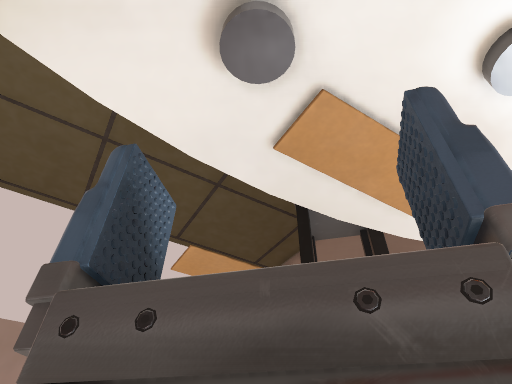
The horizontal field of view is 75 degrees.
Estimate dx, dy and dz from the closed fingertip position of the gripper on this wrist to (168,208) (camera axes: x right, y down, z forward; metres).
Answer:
(-0.043, 0.020, 0.012)

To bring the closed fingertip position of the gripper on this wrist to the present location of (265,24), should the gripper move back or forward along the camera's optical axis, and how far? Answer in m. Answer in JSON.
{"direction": "forward", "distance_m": 0.054}

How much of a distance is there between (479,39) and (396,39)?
4.9cm

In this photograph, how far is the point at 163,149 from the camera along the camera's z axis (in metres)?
1.239

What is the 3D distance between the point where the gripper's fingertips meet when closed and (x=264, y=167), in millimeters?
151

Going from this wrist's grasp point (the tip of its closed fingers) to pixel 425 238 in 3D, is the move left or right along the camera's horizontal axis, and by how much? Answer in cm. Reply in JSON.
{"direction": "right", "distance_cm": 4.8}

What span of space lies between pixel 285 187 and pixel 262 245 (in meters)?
1.432

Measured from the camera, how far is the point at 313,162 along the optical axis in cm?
26.8

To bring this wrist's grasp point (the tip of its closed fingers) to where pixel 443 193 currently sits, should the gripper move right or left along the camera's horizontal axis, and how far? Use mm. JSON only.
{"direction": "right", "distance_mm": 42}

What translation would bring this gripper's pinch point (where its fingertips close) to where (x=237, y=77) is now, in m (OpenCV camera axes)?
(-0.017, -0.057, 0.077)

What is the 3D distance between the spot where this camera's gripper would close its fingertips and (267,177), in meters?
0.159

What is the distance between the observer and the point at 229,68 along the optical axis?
204 mm

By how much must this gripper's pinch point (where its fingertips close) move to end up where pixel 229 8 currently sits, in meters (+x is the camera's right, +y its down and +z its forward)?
(-0.021, -0.090, 0.059)

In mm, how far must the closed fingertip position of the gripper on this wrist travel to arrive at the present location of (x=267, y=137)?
130

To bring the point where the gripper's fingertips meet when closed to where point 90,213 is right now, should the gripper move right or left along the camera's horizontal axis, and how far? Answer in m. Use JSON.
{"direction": "left", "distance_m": 0.057}

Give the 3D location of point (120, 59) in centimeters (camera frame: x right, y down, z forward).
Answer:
(-8.6, -8.4, 21.3)

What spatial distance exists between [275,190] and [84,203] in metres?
0.207

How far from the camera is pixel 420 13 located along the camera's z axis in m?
0.190

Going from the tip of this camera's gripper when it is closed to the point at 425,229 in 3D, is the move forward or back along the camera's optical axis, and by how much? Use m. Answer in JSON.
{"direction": "back", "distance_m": 0.023}

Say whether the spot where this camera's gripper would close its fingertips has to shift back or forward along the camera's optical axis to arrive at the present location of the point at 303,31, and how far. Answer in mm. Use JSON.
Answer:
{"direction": "forward", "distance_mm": 68}
